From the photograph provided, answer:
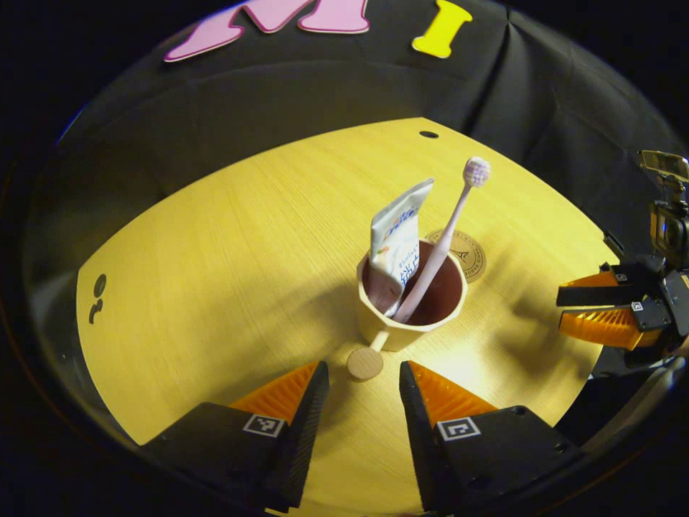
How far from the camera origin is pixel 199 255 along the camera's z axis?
0.276 metres

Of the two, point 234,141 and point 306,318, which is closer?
point 306,318

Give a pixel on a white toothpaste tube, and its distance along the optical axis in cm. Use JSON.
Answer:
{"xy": [398, 237], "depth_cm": 12.3}

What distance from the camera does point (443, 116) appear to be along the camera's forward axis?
0.575 m

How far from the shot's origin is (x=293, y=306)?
0.237 m

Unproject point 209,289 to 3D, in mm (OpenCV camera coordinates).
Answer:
(-168, 41, 247)

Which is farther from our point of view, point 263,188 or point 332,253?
point 263,188

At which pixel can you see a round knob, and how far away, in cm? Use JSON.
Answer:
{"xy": [365, 362], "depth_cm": 11.6}

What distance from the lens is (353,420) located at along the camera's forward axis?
16.4 cm

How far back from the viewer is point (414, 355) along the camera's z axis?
0.664ft

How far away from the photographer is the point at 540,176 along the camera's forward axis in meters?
0.587

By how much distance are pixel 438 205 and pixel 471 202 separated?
0.223 feet

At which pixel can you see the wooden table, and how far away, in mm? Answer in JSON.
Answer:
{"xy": [233, 251], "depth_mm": 279}

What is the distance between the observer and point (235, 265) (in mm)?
267

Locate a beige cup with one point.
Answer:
[417, 320]

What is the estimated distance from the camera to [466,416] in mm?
65

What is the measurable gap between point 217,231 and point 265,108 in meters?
0.267

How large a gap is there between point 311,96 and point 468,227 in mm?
402

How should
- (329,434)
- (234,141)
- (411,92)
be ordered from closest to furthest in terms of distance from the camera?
(329,434) → (234,141) → (411,92)

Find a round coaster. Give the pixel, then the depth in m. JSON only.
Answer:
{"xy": [466, 255], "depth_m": 0.271}

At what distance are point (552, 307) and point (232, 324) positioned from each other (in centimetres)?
41.2

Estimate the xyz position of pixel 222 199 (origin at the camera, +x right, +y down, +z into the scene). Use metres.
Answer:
(-0.210, -0.114, 0.341)

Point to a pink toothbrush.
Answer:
(445, 230)
